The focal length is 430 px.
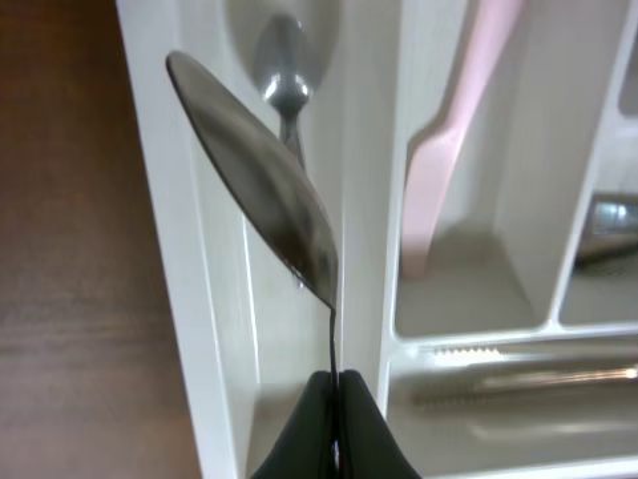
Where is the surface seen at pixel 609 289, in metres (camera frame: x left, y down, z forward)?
(-0.153, 0.026, 0.218)

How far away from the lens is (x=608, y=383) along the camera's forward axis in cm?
27.1

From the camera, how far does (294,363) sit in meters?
0.261

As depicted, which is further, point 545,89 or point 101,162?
point 101,162

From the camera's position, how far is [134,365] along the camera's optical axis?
0.255 meters

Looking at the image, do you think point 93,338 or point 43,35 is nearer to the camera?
point 43,35

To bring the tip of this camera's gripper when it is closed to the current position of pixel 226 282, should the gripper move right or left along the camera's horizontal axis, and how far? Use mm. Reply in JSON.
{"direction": "left", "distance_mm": 51}

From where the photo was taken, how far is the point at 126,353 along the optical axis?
9.87 inches

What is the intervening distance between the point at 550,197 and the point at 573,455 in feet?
0.555

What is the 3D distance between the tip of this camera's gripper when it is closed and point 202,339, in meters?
0.113

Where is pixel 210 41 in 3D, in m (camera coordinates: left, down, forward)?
(0.045, -0.083, 0.183)

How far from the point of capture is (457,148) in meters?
0.209

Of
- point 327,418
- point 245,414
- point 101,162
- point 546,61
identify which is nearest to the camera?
point 327,418

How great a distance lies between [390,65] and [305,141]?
51 mm

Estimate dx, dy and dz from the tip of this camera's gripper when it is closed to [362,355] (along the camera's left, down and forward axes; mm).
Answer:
(-19, 26, 128)

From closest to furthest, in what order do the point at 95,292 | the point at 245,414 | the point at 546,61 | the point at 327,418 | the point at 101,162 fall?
the point at 327,418 → the point at 546,61 → the point at 101,162 → the point at 95,292 → the point at 245,414

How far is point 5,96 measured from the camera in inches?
7.54

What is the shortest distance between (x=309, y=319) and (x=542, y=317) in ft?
0.404

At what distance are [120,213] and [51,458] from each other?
181 mm

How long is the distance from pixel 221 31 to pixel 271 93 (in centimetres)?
3.2

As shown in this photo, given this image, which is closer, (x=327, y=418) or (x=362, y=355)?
(x=327, y=418)

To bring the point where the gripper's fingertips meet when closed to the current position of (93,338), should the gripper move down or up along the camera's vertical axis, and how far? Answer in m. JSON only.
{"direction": "down", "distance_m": 0.021}

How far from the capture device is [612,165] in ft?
0.722

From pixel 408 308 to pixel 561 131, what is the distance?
0.345ft

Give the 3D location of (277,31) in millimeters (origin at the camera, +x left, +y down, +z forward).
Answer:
(17, -87, 182)

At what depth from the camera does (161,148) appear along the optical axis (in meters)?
0.157

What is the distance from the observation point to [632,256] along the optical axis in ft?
0.739
